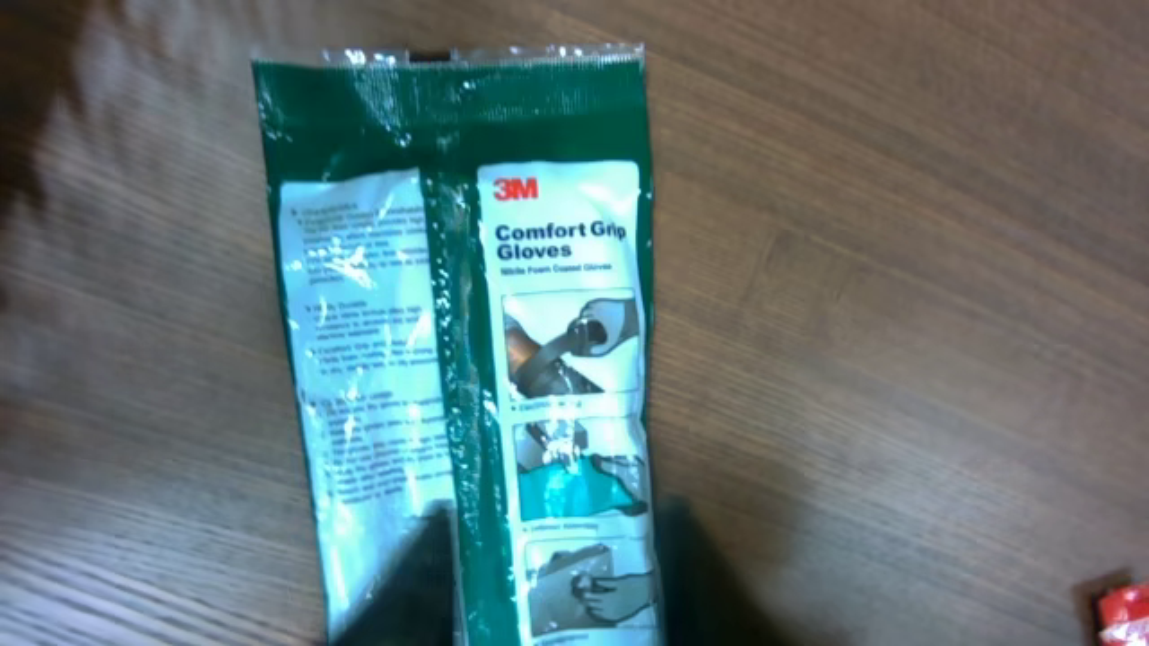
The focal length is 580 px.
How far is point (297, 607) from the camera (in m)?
0.222
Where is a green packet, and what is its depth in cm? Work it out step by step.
Position in the image: (460, 196)
Opposite edges: (289, 352), (648, 343)
Apparent size = sqrt((648 - 289)**2 + (352 - 343)**2) = 359 px
True size ~ 13.0 cm
Depth = focal length * true size / apparent size = 580 * 13.0 / 359 = 21.0 cm
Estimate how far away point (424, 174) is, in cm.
21.0
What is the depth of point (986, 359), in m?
0.264
